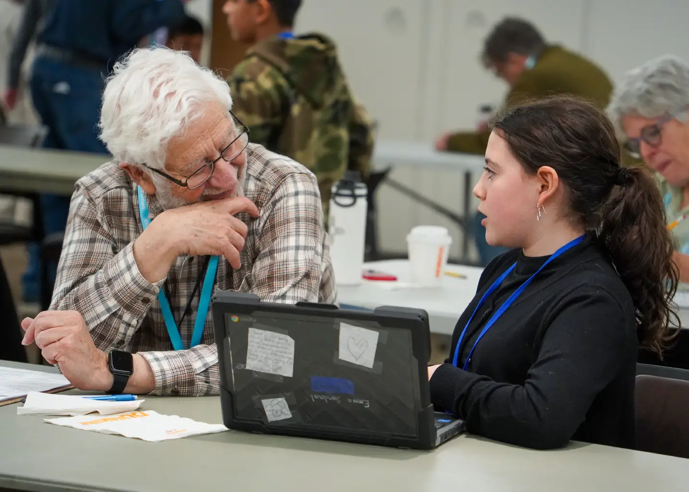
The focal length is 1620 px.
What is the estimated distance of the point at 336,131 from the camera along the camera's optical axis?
20.1 ft

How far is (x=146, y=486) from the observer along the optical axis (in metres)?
2.01

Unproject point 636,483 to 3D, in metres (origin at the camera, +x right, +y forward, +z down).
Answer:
(0.39, 2.15, 0.32)

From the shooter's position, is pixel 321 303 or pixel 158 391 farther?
pixel 158 391

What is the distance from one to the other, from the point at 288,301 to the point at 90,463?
0.90 m

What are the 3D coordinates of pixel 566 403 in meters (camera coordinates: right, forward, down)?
(0.32, 2.34, 0.23)

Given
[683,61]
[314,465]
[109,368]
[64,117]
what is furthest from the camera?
[64,117]

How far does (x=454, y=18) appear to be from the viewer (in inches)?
469

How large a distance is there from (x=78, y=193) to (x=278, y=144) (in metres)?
2.60

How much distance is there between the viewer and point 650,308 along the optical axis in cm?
267

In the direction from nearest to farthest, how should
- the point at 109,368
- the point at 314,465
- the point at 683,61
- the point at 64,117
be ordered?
the point at 314,465 → the point at 109,368 → the point at 683,61 → the point at 64,117

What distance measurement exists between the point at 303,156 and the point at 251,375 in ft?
11.9

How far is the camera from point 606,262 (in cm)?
266

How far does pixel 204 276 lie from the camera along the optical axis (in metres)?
3.26

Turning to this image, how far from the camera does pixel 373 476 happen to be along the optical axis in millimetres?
2120

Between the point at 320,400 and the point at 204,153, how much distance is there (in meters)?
0.88

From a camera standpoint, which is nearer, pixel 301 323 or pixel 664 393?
pixel 301 323

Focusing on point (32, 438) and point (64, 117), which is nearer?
point (32, 438)

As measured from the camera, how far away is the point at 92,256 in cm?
323

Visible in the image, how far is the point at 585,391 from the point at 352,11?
10.1 metres

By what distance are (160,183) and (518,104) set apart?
766mm

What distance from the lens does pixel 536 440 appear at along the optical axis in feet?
7.74

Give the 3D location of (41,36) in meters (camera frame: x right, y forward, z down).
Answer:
(-1.61, 8.60, -1.11)
